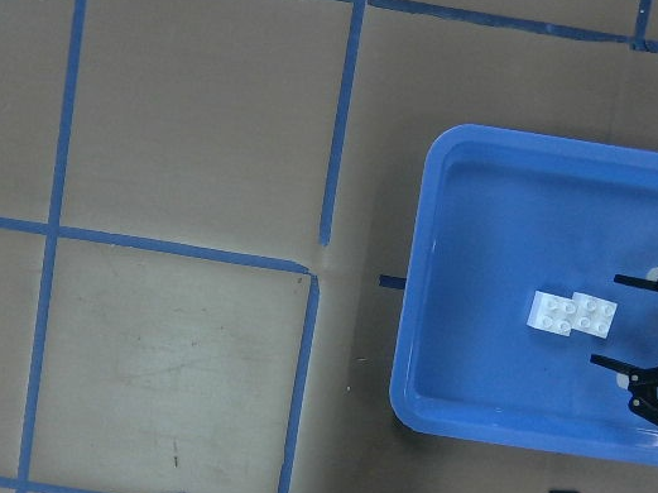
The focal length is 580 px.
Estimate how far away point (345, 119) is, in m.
0.515
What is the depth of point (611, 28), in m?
0.508
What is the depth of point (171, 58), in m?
0.512
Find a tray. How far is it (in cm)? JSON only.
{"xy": [526, 213], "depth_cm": 52.0}
